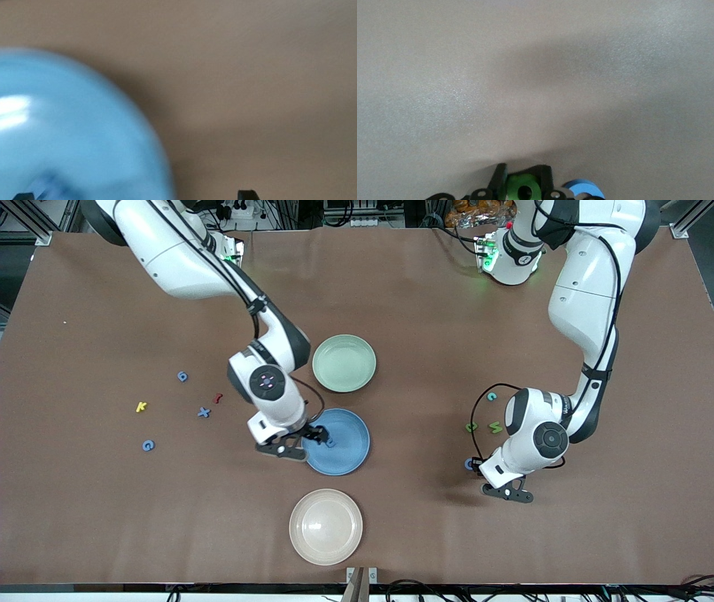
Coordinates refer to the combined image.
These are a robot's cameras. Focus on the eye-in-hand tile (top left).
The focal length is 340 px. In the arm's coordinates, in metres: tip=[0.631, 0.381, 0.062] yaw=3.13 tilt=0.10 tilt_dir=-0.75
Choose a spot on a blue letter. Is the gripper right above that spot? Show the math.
Blue letter: at (57, 196)
Spot straight below the gripper: (148, 164)
Error right in the picture ≈ -0.060 m
Error up in the picture ≈ -0.024 m
Picture right, in the arm's axes = (cos(yaw), sin(yaw)) = (cos(3.13), sin(3.13)) = (-1.000, 0.012)
Picture up, in the arm's axes = (-sin(yaw), cos(yaw)) = (-0.012, -1.000)
Move = error right * picture right + error up * picture up = -0.060 * (-1.000, 0.012) + (-0.024) * (-0.012, -1.000) = (0.060, 0.023) m
Target = tip + move = (0.631, 0.381) + (0.060, 0.023) = (0.691, 0.404) m
Distance to move = sqrt(0.060^2 + 0.023^2) = 0.064 m
Lined up (within 0.02 m)? 0.064 >= 0.02, so no
